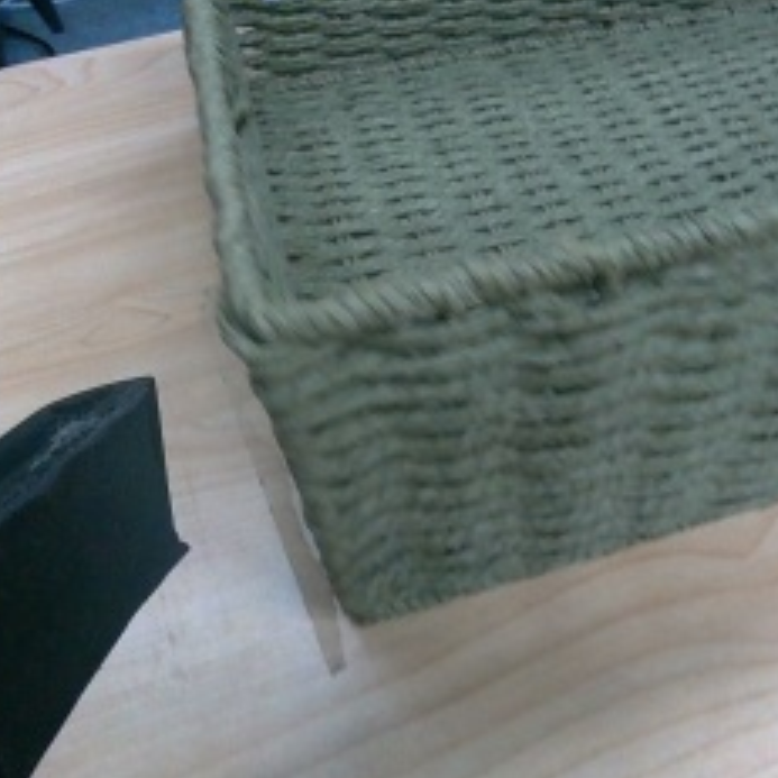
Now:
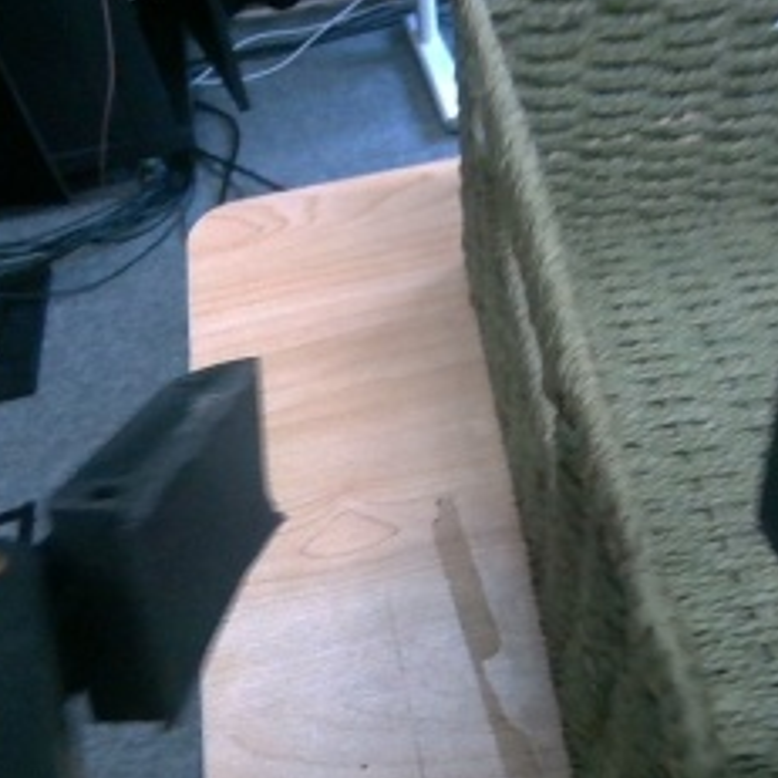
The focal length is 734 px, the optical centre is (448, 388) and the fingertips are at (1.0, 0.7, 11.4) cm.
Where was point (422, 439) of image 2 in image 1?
[192, 247]
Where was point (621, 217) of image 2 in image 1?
[370, 56]
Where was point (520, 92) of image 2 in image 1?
out of view
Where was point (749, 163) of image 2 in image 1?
[474, 0]
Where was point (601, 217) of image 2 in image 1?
[352, 57]
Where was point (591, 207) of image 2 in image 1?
[340, 47]
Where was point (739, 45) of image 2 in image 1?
out of view
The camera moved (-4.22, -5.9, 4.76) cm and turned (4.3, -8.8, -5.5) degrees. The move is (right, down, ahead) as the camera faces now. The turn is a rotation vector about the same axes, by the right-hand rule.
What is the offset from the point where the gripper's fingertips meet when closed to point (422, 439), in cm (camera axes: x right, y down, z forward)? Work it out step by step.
Match in image 1: (192, 247)
Lens distortion: small
Corrected for the turn = (192, 247) rotated by (-4.3, 8.8, 5.5) degrees = (326, 290)
Disparity in y = 290 - 439 = -149 px
Pixels from centre = 290 - 388 = -98 px
Depth = (focal length * move down - pixels from centre * move ahead) / disparity = (734 * (-5.9) - (-98) * 4.76) / (-149) = (-4330.6 - (-466.48)) / (-149) = -3864.12 / (-149) = 25.9 cm
Right of the camera = (x - centre x) * depth / focal length = (422 - 448) * 25.9 / 734 = -0.9 cm
Down from the camera = (y - centre y) * depth / focal length = (439 - 388) * 25.9 / 734 = 1.8 cm
Offset = (right, down, depth) - fingertips = (-0.9, 1.8, 25.9) - (1.0, 0.7, 11.4) = (-1.9, 1.1, 14.5) cm
Between the fingers? no
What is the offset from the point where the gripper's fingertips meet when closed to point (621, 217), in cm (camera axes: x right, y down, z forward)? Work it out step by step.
Match in image 1: (370, 56)
Lens distortion: small
Corrected for the turn = (370, 56) rotated by (-4.3, 8.8, 5.5) degrees = (512, 120)
Disparity in x = 512 - 621 = -109 px
Pixels from centre = 512 - 448 = 64 px
Depth = (focal length * move right - pixels from centre * move ahead) / disparity = (734 * (-4.22) - 64 * 4.76) / (-109) = (-3097.48 - 304.64) / (-109) = -3402.12 / (-109) = 31.2 cm
Right of the camera = (x - centre x) * depth / focal length = (621 - 448) * 31.2 / 734 = 7.4 cm
Down from the camera = (y - centre y) * depth / focal length = (217 - 388) * 31.2 / 734 = -7.3 cm
Offset = (right, down, depth) - fingertips = (7.4, -7.3, 31.2) - (1.0, 0.7, 11.4) = (6.4, -8.0, 19.8) cm
Between the fingers? no
